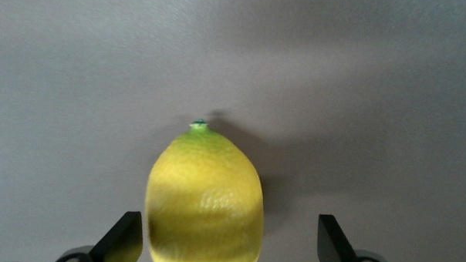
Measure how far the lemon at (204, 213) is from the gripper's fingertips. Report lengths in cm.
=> 3.7
